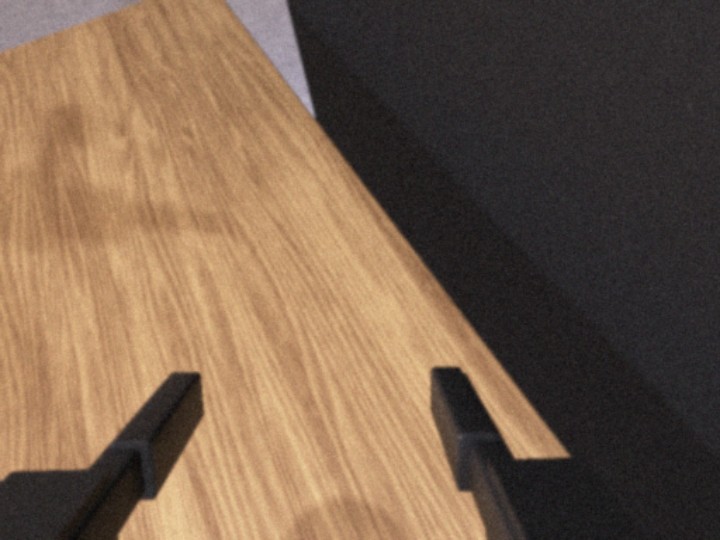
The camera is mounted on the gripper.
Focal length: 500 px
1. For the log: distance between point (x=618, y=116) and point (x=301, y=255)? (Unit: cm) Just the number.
25.1
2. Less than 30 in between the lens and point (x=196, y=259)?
Yes
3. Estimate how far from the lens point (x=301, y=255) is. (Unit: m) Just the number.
0.424
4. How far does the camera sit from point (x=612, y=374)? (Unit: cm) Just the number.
44.0
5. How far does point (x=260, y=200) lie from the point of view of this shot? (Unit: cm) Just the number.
46.9
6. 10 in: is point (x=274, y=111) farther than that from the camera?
Yes
